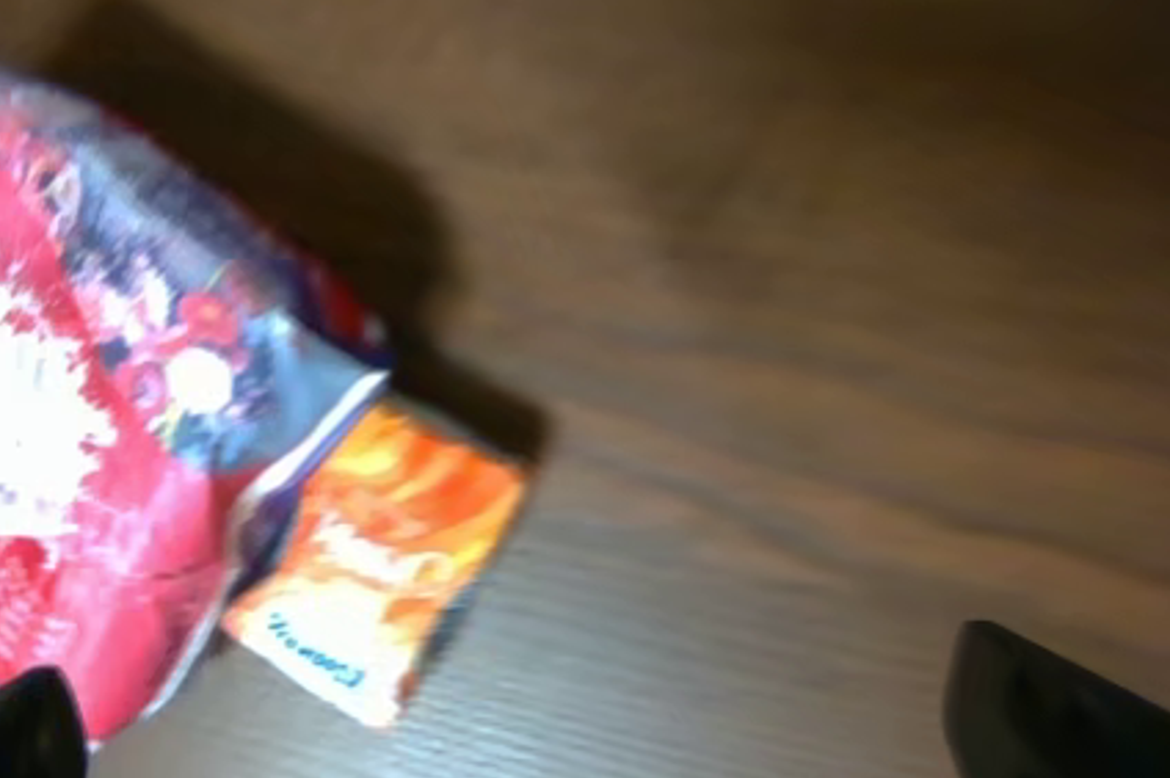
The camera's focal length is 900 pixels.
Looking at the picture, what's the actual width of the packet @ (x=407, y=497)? approximately 45 mm
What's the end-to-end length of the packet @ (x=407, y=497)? approximately 71 mm
